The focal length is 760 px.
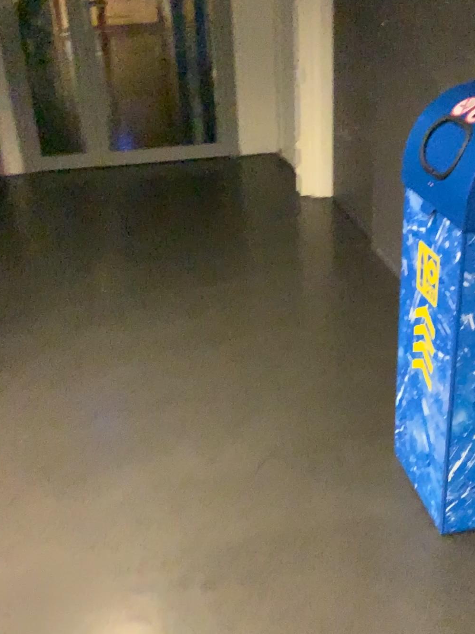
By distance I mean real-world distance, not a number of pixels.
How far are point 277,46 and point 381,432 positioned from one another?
3.11m

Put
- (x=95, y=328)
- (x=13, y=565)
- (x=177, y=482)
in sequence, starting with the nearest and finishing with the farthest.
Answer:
(x=13, y=565), (x=177, y=482), (x=95, y=328)

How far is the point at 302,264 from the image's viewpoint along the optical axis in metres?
3.66

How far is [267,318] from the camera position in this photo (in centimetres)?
317

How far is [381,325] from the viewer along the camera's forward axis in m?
3.02

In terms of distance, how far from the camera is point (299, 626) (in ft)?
5.73

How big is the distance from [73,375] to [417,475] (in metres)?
1.42

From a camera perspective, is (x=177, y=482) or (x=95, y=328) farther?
(x=95, y=328)

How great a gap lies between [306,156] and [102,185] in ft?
4.64

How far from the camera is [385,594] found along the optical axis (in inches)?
71.4

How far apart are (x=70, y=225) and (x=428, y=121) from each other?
2.95m

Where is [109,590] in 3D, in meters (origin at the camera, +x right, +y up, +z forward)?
(-0.31, -0.67, 1.88)

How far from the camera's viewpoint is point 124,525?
2.09 m

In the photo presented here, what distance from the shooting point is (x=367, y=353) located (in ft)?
9.33

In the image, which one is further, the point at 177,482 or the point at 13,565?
the point at 177,482

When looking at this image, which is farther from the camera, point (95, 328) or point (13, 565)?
point (95, 328)

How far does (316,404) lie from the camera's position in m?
2.58

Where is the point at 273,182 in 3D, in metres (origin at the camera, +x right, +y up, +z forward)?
(0.24, 0.86, 4.88)

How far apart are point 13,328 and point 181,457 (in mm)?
1194

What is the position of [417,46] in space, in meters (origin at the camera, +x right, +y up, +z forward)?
(0.67, 1.00, 2.80)

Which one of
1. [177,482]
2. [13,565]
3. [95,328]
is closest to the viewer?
[13,565]

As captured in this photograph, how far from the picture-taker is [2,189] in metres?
4.97

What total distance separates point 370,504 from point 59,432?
105cm
